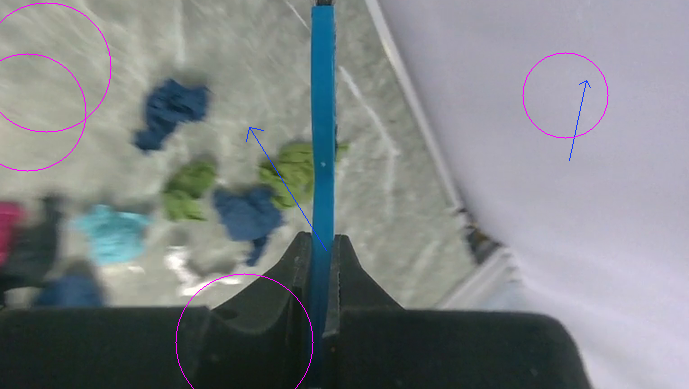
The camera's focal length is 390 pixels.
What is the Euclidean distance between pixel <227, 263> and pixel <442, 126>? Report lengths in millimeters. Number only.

240

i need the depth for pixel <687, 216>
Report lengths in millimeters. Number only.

244

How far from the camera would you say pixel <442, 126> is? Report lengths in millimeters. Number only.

389

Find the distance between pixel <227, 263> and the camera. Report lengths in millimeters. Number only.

325

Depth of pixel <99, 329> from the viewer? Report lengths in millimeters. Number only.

32

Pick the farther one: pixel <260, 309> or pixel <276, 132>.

pixel <276, 132>

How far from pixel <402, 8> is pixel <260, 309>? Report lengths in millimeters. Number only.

298

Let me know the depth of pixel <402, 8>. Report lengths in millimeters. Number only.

313

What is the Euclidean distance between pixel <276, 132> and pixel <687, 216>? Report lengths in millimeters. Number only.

282

